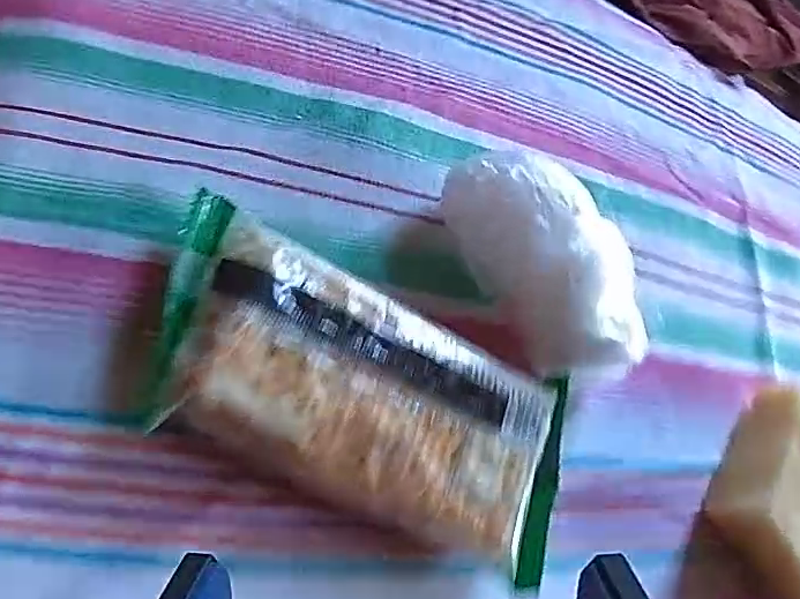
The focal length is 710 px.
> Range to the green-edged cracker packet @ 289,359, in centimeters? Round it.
Depth: 15 centimeters.
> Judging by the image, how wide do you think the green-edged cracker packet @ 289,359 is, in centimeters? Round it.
Probably around 5 centimeters.
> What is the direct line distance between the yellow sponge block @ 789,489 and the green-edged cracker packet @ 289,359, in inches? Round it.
I'd say 7 inches.
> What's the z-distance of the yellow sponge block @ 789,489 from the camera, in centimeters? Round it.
It's about 21 centimeters away.
